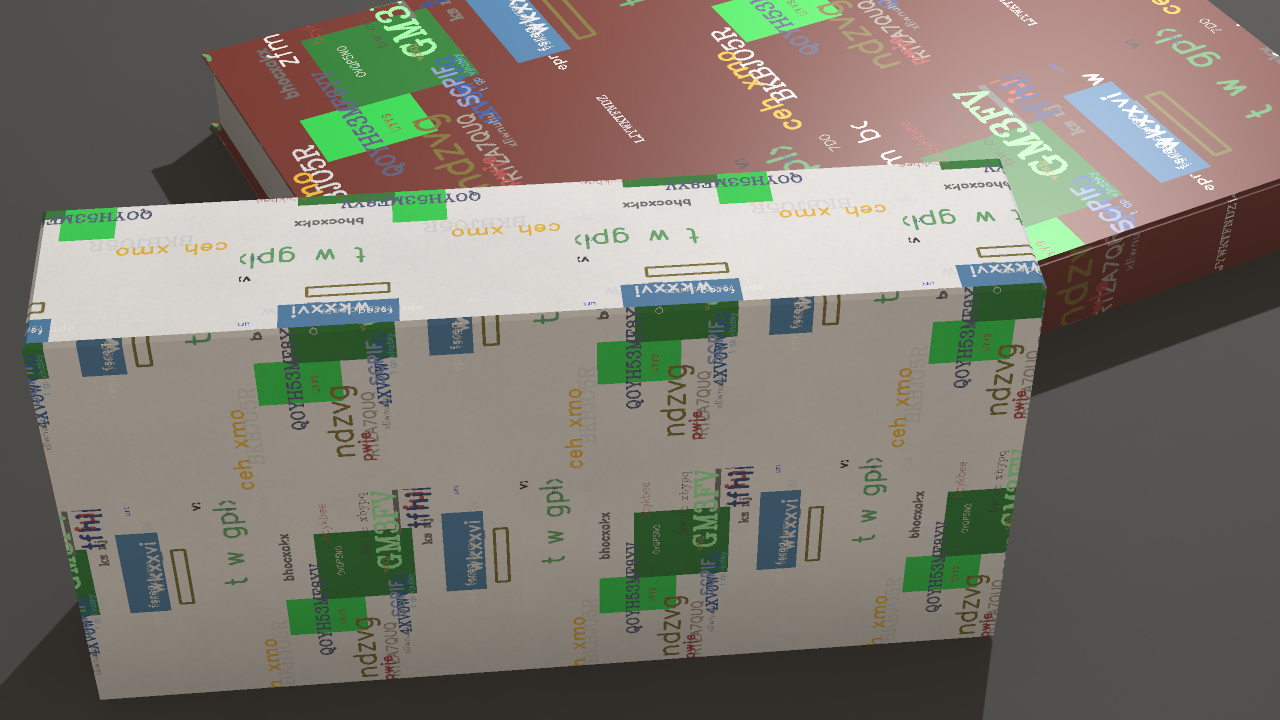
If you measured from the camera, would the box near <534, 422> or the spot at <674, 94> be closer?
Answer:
box near <534, 422>
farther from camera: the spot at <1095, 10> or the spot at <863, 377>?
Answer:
spot at <1095, 10>
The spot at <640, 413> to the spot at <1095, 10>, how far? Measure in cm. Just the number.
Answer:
23.8
